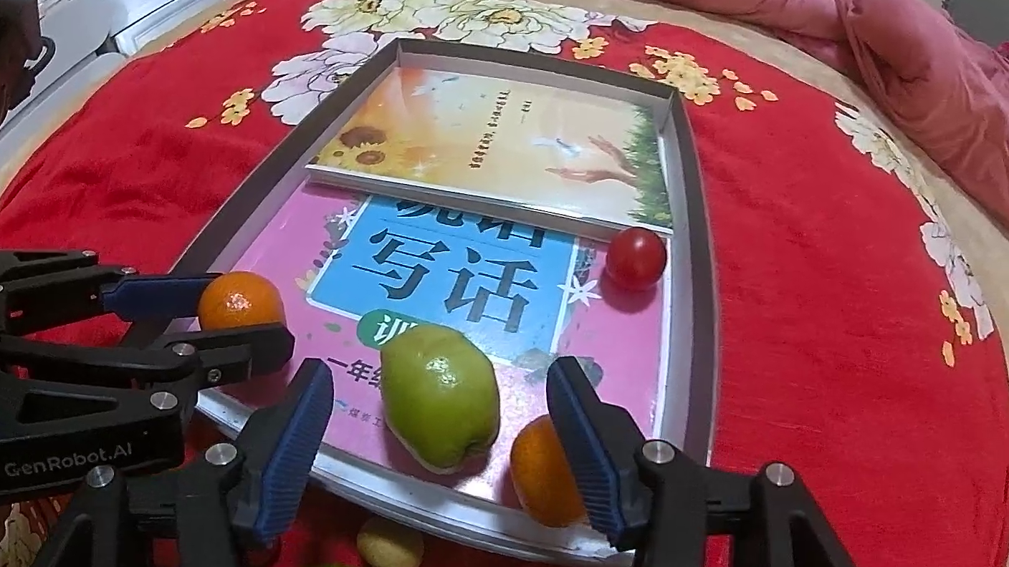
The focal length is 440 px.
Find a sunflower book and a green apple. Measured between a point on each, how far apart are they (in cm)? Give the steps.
Sunflower book: at (521, 149), depth ≈ 25.4 cm
Green apple: at (438, 382), depth ≈ 13.1 cm
Difference across the image ≈ 11.2 cm
Depth difference = 25.4 - 13.1 = 12.3 cm
Total distance = sqrt(difference across the image^2 + depth difference^2) = sqrt(11.2^2 + 12.3^2) = 16.6 cm
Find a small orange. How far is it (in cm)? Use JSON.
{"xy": [541, 472], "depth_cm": 11.5}
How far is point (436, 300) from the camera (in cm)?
19.4
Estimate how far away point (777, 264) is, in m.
0.193
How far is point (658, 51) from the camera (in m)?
0.350
